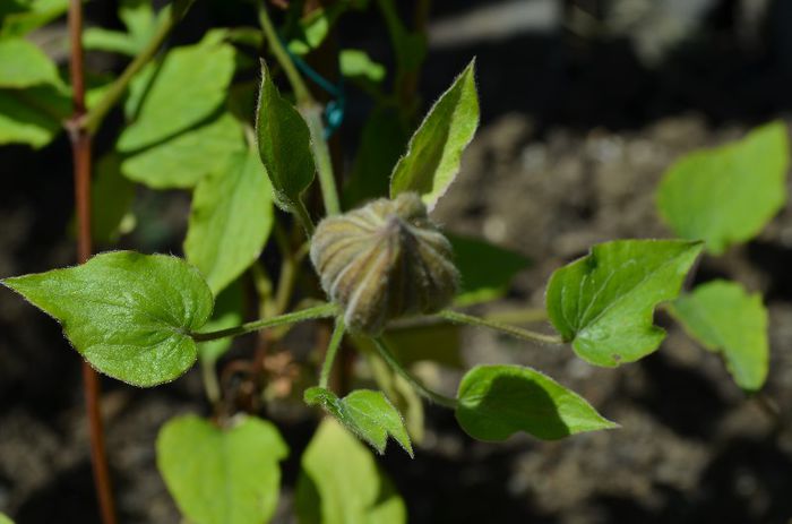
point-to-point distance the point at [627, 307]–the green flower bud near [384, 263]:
4.4 cm.
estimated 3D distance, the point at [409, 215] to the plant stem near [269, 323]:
2.7 cm.
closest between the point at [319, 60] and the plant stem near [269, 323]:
The plant stem near [269, 323].
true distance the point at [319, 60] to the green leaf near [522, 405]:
8.9 cm.
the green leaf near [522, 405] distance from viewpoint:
23.2 cm.
